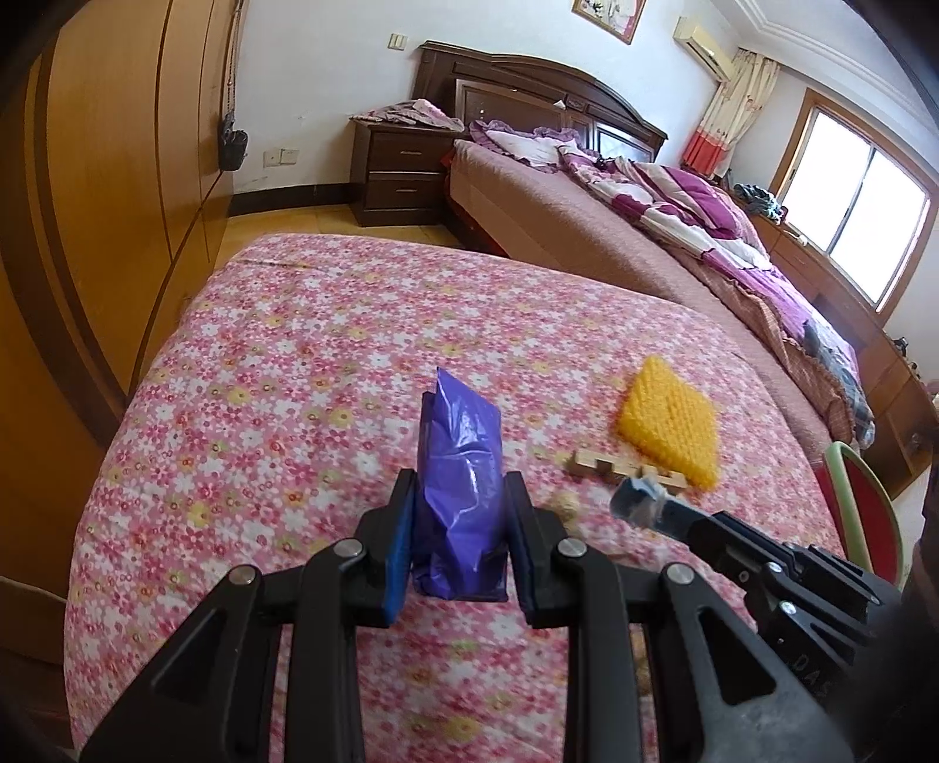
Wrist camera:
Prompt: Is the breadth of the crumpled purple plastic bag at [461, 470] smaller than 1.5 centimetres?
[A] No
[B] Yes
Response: A

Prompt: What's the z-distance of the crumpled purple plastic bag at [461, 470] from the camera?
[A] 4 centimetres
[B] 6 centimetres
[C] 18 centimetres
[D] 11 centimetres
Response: D

